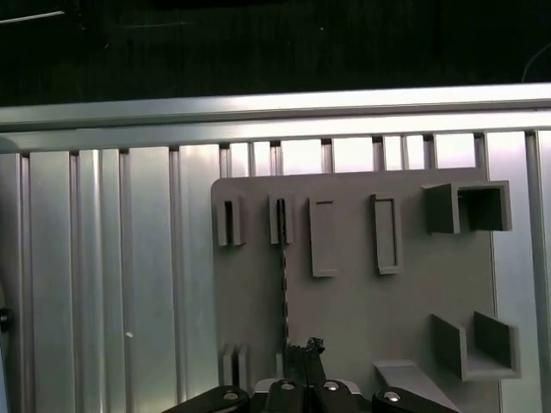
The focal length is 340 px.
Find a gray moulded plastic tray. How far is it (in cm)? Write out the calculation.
Position in the image: (389, 249)
Edge pixels: (216, 301), (494, 290)
Size in the image = √((494 - 216)² + (301 - 290)²) = 278 px
True size ≈ 20.8 cm
Distance from the camera = focal length · true size / size in the image = 340 · 20.8 / 278 = 25.4 cm
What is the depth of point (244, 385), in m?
0.235
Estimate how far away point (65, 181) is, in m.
0.263
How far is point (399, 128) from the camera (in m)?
0.263
